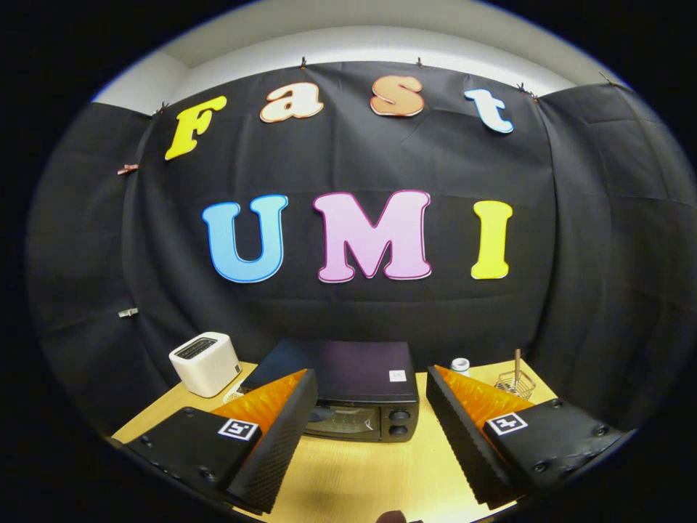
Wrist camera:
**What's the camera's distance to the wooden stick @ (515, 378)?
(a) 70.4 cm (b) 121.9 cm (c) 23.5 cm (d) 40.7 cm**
d

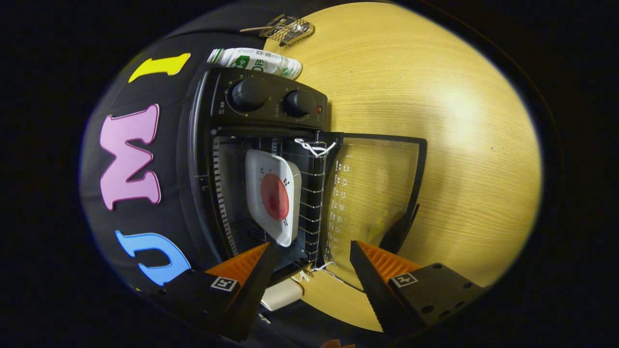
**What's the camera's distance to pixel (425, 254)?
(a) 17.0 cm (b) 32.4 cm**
a

